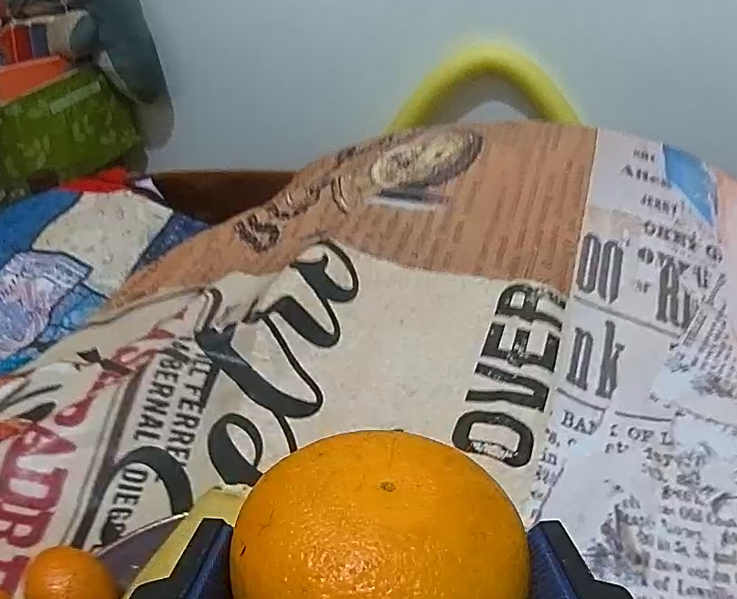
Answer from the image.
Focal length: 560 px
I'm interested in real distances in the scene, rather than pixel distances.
Measured point to point, point (x=102, y=67) and point (x=130, y=360) are 1349 mm apart.
The z-distance from the camera to point (x=222, y=558) is 101 mm.
Point (x=102, y=67) lies at roughly 1348 mm from the camera.
